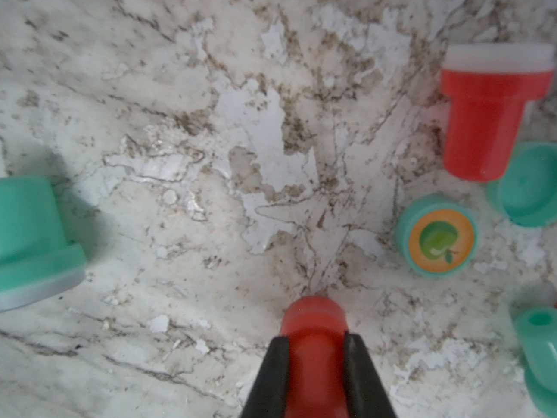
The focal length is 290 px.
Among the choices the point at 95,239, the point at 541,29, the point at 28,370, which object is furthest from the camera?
the point at 28,370

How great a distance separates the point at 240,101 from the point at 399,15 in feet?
0.178

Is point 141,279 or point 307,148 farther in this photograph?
point 141,279

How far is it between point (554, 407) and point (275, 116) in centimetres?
13.5

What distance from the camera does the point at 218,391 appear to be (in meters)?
0.130

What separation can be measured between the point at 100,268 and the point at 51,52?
0.224ft

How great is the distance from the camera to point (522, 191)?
3.61 inches

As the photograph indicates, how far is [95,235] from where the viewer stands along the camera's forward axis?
0.365 feet

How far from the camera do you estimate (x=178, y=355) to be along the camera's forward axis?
0.412 feet

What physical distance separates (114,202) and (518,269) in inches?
5.88

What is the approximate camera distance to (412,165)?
94 millimetres

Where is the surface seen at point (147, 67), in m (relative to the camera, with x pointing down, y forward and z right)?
(-0.041, 0.092, -0.040)

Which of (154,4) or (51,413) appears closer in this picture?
(154,4)

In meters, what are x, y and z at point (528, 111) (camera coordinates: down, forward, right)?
(-0.030, 0.085, 0.082)

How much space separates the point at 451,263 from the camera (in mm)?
96

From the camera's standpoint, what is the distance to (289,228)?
105 millimetres

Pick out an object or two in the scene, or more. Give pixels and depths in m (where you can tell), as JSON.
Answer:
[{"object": "teal stamp", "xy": [23, 243], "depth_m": 0.093}, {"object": "marble table", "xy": [206, 111], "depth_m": 0.094}, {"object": "teal sticker disc", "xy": [437, 243], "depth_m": 0.094}, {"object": "red stamp", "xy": [313, 314]}]

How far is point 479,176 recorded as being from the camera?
7.8cm
